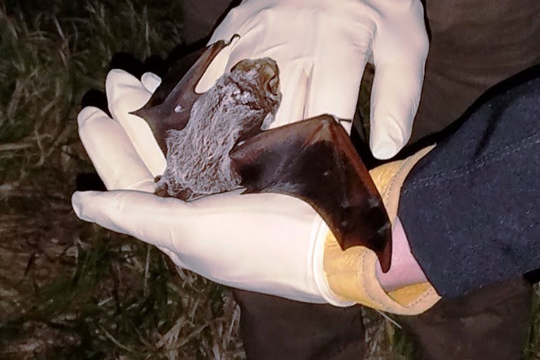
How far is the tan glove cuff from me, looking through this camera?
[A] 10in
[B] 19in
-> [B] 19in
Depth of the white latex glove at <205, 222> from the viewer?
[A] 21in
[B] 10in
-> [A] 21in
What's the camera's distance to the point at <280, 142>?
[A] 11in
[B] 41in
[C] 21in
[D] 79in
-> [C] 21in
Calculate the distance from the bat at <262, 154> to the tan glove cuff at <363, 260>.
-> 4in.
